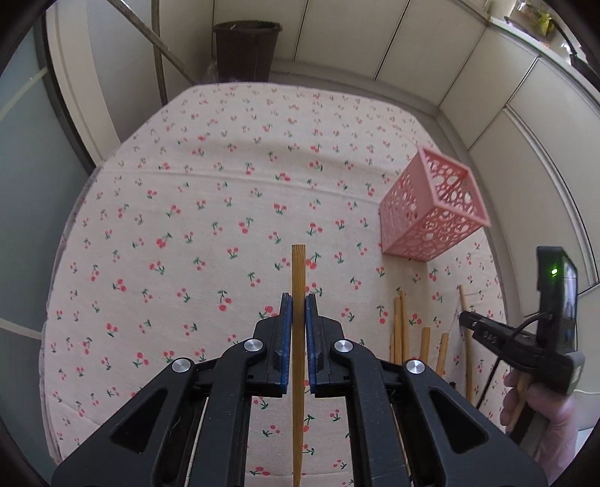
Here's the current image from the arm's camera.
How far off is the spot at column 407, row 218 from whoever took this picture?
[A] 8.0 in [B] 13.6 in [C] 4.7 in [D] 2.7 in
[A] 8.0 in
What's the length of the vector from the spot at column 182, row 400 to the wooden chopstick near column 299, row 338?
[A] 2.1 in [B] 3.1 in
[B] 3.1 in
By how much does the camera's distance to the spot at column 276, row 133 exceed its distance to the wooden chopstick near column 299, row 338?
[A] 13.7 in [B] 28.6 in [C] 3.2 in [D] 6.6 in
[D] 6.6 in
